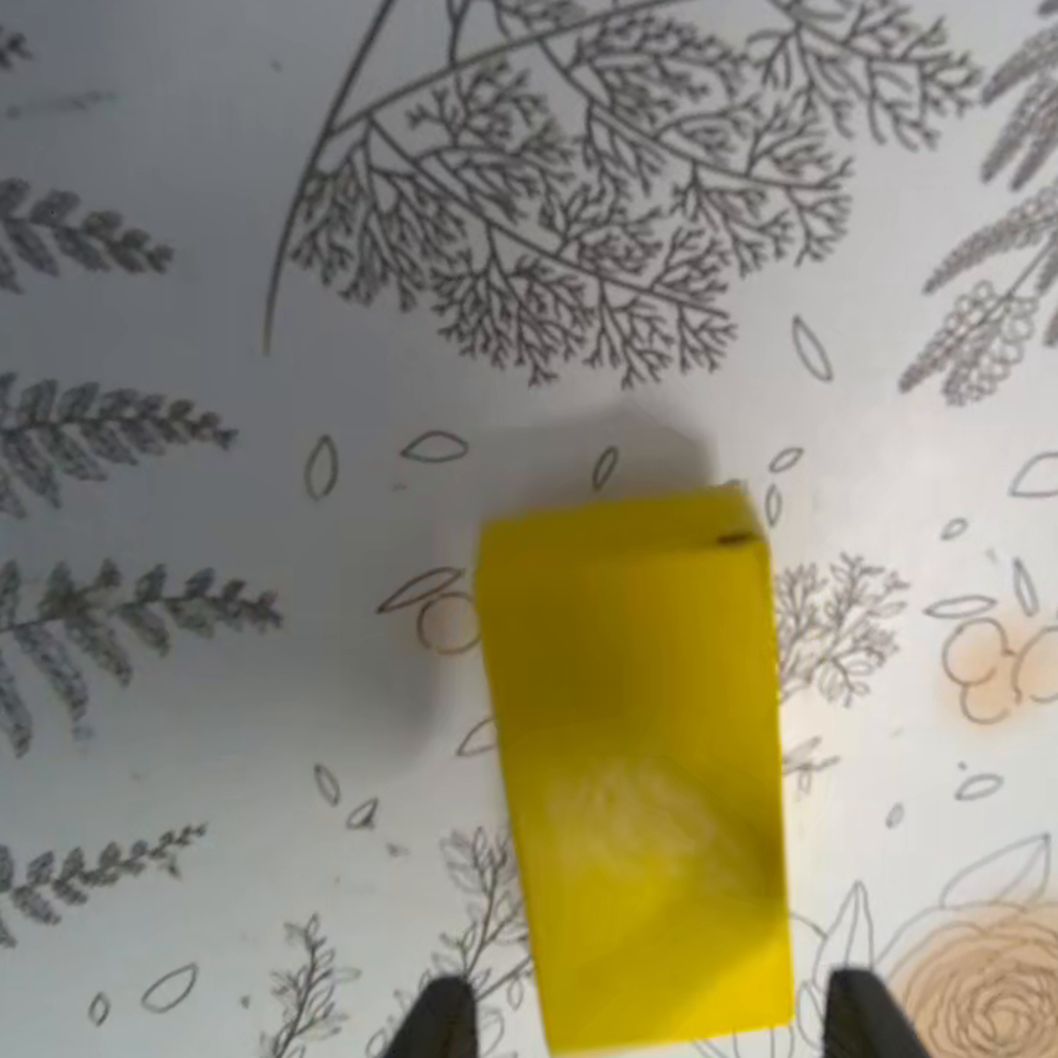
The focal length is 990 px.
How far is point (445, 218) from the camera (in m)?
0.099
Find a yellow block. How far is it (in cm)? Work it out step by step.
Pixel: (646, 770)
Edge pixels: (508, 789), (778, 754)
Apparent size = sqrt((778 - 508)**2 + (789 - 754)**2) = 272 px
Physical size ~ 2.7 cm
Distance from the camera = focal length * physical size / apparent size = 990 * 2.7 / 272 = 9.8 cm
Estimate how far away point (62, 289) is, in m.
0.098
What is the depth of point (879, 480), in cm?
11.1
